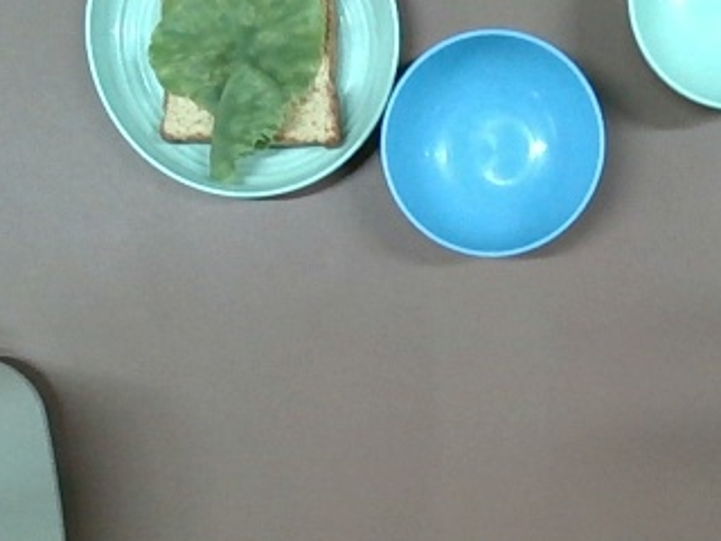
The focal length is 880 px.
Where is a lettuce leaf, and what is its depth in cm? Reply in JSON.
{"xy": [239, 39], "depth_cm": 54.0}
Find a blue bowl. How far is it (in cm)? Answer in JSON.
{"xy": [494, 140], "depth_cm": 57.0}
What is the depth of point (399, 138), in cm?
53.8
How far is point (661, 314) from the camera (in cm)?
59.6
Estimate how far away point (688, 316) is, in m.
0.60
